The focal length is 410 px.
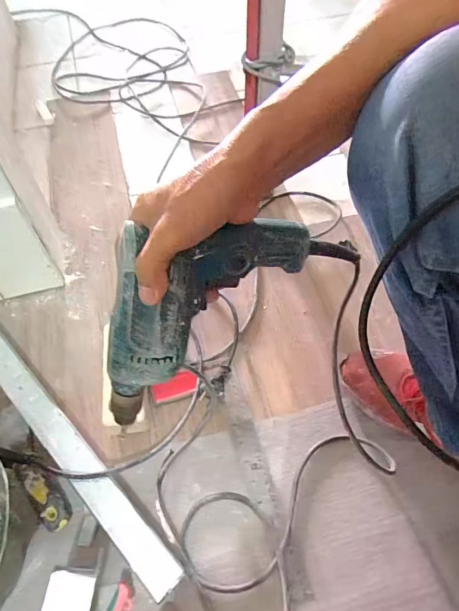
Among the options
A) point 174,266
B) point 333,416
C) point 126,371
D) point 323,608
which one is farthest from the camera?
point 333,416

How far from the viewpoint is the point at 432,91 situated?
0.715 ft

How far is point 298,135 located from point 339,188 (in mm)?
502

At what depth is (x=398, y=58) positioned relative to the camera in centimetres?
26.0

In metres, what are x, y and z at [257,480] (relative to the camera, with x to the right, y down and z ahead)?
(0.035, 0.221, 0.505)

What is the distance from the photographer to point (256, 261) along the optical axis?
14.41 inches

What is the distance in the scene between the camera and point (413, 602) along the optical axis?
438mm

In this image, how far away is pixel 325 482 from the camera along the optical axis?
504mm

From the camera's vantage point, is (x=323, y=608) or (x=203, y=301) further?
(x=323, y=608)

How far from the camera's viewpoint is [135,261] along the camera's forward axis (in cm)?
31.0

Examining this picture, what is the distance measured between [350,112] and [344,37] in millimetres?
1271

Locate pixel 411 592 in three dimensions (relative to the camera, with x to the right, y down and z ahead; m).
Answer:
(0.201, 0.318, 0.443)

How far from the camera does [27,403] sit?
0.52 metres

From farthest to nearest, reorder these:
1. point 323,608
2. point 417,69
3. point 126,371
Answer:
1. point 323,608
2. point 126,371
3. point 417,69

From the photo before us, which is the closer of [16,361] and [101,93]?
[16,361]

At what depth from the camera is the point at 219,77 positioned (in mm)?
1016

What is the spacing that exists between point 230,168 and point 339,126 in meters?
0.08

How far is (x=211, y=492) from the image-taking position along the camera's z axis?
1.623ft

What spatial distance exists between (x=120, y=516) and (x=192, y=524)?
0.09 meters

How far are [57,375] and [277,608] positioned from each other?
1.348 ft

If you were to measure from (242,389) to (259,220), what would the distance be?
0.943ft

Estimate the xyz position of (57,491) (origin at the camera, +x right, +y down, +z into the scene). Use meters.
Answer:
(-0.211, 0.228, 0.487)

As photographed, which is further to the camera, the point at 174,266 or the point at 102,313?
the point at 102,313
